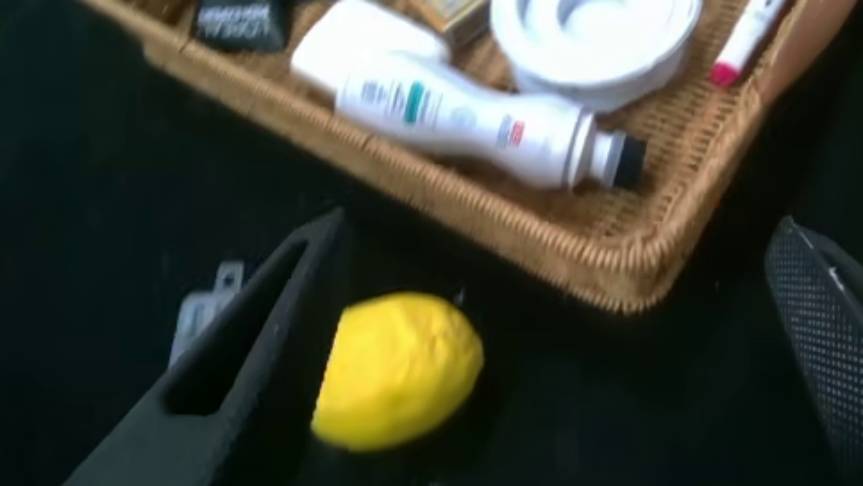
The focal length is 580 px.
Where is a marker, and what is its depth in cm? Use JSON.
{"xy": [756, 24], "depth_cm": 28.6}
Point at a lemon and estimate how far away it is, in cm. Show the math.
Pixel: (406, 356)
Endpoints: (381, 447), (424, 296)
Apparent size = sqrt((424 - 381)^2 + (447 - 296)^2) = 157 px
Actual size: about 6.5 cm
Distance from the camera = focal length * actual size / apparent size = 580 * 6.5 / 157 = 24.0 cm
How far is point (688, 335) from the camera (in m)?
0.267
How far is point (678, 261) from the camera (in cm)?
27.2
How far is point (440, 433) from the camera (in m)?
0.274
